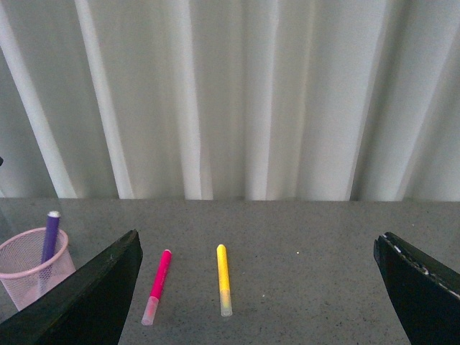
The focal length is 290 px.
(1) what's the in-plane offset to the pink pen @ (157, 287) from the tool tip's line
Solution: 12 centimeters to the left / 29 centimeters down
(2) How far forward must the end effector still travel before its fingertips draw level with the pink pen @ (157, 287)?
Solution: 21 centimeters
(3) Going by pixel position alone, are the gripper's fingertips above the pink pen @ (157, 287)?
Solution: yes
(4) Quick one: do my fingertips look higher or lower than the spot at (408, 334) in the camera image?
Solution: higher
